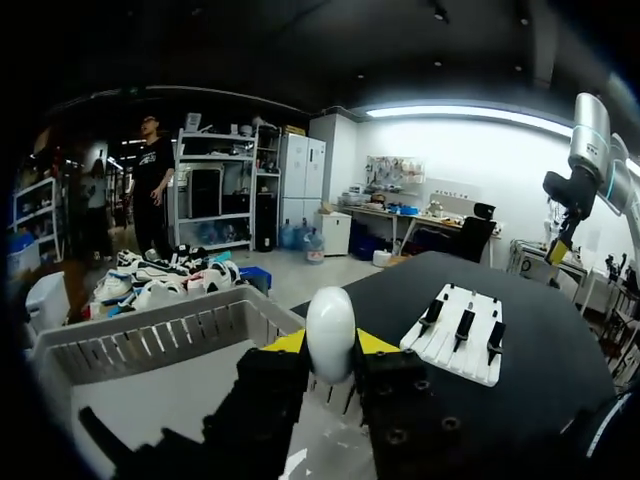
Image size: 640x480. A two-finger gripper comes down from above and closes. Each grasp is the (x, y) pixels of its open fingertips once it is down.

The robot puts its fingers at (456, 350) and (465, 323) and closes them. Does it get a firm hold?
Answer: Yes

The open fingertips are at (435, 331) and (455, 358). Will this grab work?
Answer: No

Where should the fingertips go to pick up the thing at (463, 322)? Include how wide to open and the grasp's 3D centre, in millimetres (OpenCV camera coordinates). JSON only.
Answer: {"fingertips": [[453, 324], [473, 331]], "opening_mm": 39, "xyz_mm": [210, 124, 281]}

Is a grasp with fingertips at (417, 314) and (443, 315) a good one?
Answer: Yes

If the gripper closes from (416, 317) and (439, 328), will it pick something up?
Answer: Yes

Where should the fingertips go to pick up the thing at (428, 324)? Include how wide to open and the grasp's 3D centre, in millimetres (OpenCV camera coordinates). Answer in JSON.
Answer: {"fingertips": [[417, 317], [439, 326]], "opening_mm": 41, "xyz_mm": [150, 113, 301]}

